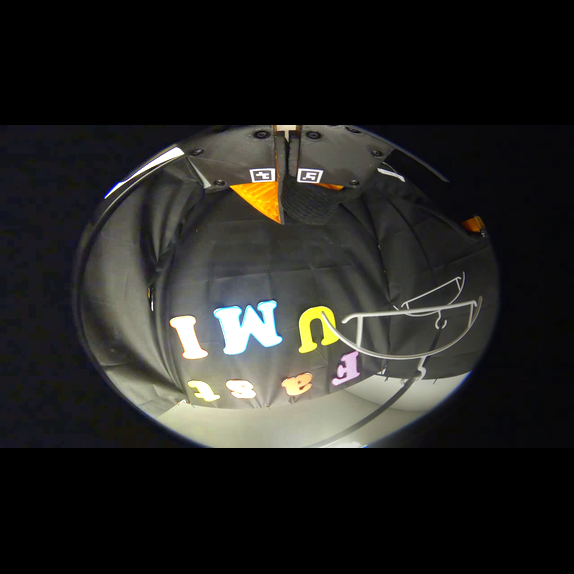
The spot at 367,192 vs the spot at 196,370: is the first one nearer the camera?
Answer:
no
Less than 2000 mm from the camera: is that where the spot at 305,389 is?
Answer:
yes
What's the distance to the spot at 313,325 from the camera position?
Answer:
About 811 mm from the camera.
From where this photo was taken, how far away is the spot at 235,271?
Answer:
699 mm, roughly.
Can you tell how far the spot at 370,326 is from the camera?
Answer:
Somewhere near 886 mm.
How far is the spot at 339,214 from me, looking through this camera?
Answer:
It's about 899 mm away.
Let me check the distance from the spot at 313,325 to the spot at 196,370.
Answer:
Approximately 812 mm.
